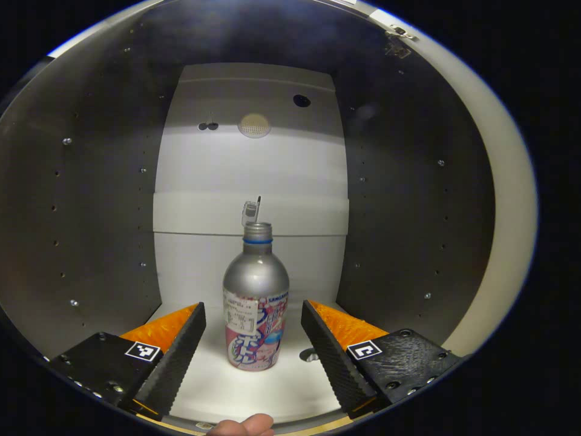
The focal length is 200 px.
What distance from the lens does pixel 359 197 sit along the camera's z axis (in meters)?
0.303

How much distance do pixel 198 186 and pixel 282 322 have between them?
24.7cm

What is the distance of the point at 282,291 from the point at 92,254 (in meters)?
0.186

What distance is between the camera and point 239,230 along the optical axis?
29.1cm

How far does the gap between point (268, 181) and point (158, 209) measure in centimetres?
18.6

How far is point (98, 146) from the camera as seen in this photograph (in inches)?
4.10

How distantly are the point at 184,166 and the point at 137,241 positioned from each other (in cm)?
15.2

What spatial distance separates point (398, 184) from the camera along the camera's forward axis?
21.3 centimetres

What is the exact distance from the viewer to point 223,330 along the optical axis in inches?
8.98

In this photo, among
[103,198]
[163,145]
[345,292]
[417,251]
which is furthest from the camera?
[345,292]

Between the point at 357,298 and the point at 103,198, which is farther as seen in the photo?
the point at 357,298

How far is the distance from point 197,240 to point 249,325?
19.0 centimetres

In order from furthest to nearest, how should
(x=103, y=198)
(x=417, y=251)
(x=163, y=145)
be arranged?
1. (x=163, y=145)
2. (x=417, y=251)
3. (x=103, y=198)

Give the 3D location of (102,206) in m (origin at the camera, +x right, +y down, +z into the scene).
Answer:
(-0.187, -0.015, 0.127)

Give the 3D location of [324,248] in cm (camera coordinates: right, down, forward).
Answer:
(6.1, 5.9, 33.0)

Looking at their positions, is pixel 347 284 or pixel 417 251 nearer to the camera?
pixel 417 251

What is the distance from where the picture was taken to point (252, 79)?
30.0 centimetres

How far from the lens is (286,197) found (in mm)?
312

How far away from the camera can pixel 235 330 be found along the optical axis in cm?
14.0

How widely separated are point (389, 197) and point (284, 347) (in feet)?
0.856

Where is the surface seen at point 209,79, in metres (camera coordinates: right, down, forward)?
(-0.147, -0.327, 0.275)

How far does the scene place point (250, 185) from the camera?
0.297 metres

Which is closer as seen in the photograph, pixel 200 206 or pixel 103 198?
pixel 103 198
